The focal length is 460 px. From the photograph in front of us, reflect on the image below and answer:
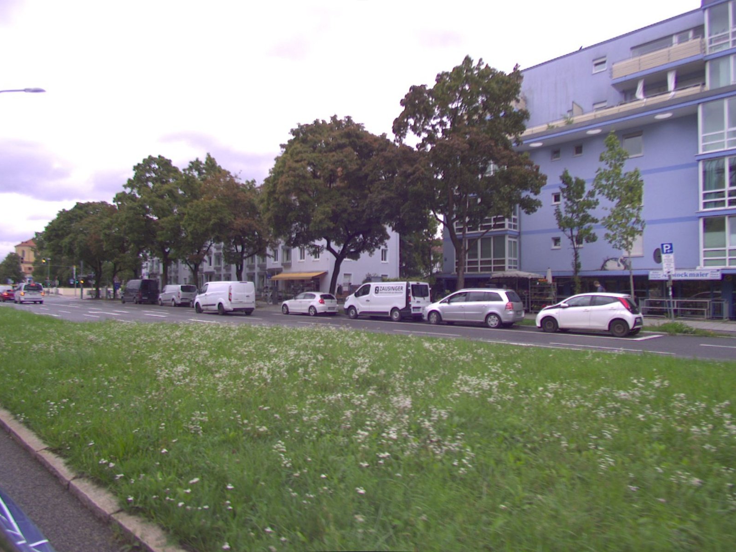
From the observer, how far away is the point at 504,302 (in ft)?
60.8

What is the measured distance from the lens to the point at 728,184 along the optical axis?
2186 cm

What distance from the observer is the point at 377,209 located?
2443cm

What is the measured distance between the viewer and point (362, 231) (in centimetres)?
3119

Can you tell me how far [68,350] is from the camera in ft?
29.5

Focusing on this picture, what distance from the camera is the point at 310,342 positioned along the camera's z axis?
10.2 metres

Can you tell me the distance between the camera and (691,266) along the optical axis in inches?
944

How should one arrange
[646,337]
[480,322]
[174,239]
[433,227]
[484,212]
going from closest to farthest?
[646,337] → [480,322] → [484,212] → [433,227] → [174,239]

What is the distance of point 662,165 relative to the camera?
25062 millimetres

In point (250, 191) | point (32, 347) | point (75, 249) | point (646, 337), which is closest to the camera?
point (32, 347)

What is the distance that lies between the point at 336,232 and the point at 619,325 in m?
18.4

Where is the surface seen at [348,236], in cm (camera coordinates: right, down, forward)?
(-130, -257, 3103)

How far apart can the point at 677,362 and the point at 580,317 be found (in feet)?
29.1

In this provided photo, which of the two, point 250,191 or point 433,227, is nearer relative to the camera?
point 433,227

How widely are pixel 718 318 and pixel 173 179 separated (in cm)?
4690

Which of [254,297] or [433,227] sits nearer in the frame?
[254,297]

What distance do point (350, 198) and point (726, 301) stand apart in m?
20.1

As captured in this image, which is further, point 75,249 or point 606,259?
point 75,249

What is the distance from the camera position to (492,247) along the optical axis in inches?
1206

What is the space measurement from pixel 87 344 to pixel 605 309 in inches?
599

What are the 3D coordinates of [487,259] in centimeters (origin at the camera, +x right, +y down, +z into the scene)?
(800, -107, 3084)

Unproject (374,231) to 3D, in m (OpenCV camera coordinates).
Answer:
(0.49, -3.12, 32.88)

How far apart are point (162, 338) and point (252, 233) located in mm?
28632
